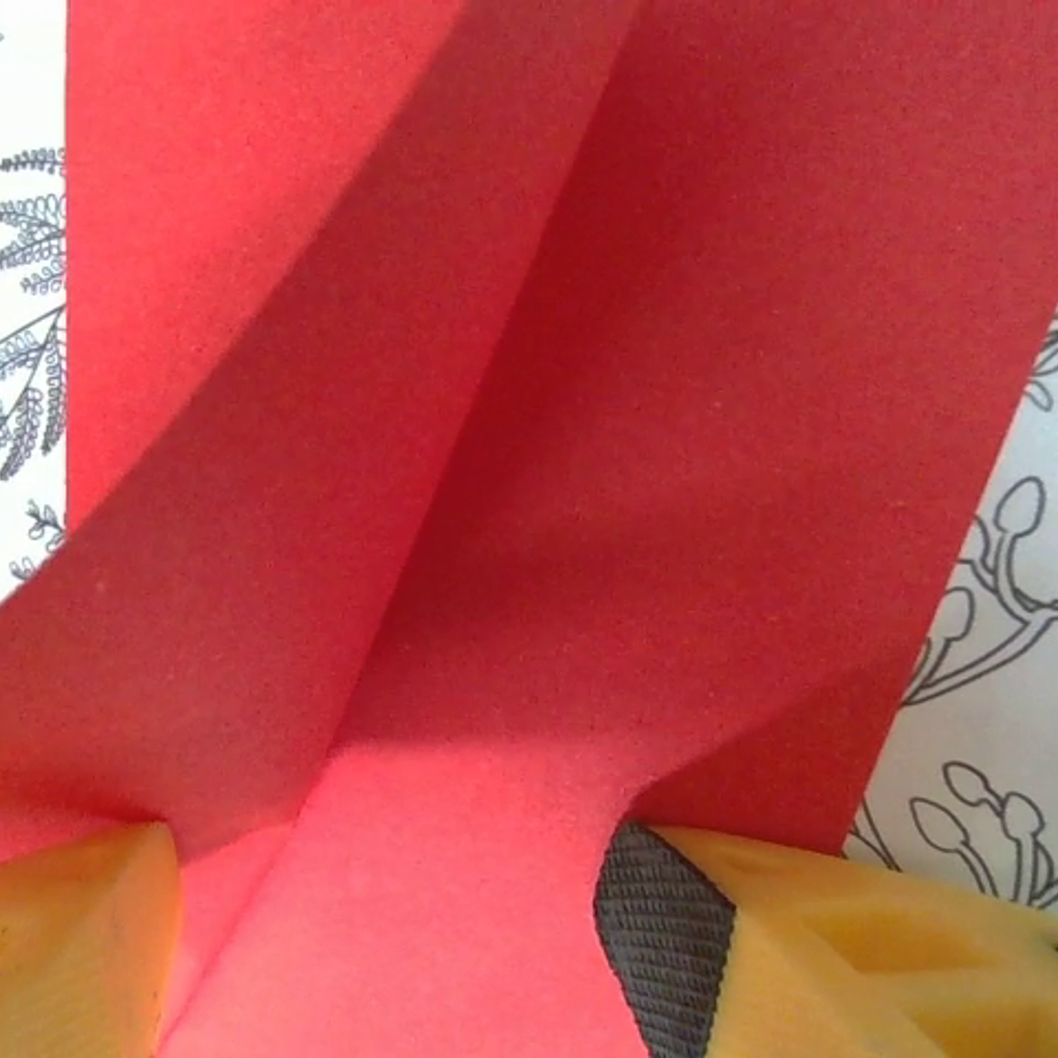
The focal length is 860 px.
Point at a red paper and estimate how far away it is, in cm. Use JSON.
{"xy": [668, 585], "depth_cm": 8.0}
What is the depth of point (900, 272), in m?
0.067
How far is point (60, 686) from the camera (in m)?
0.090
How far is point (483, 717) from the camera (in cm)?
9.2
